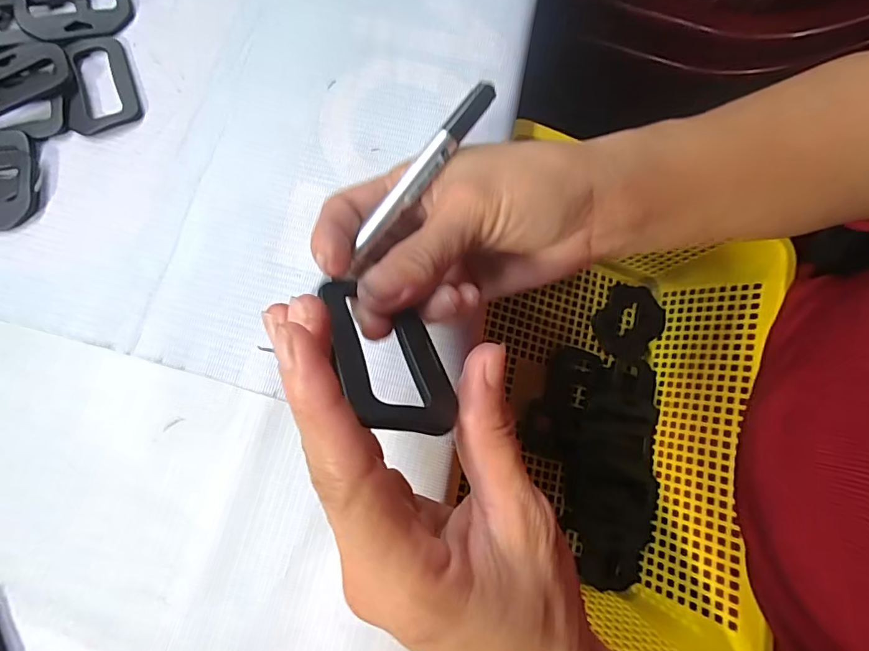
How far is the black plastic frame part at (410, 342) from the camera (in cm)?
15.8
